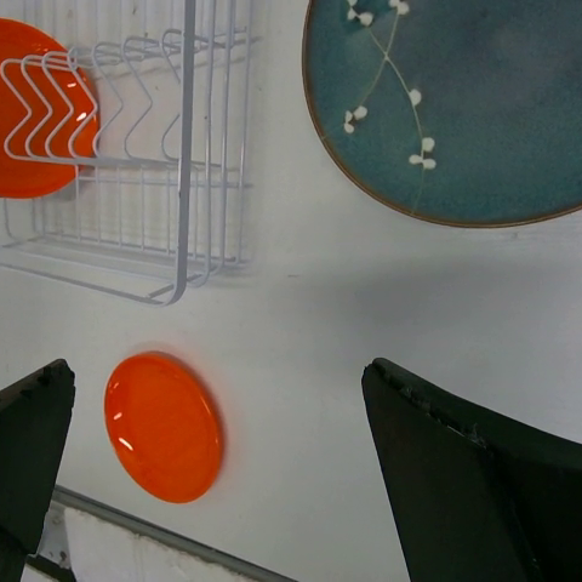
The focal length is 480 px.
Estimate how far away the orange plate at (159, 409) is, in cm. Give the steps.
Actual span ≈ 14.8 cm
Opposite edges: (130, 359), (199, 496)
Span in pixels = sqrt((199 - 130)^2 + (496 - 359)^2) = 153 px
Distance from the camera = focal length * actual span / span in pixels = 480 * 14.8 / 153 = 46.4 cm
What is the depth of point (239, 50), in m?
0.365
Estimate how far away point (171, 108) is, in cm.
41.1
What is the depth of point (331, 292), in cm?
35.5
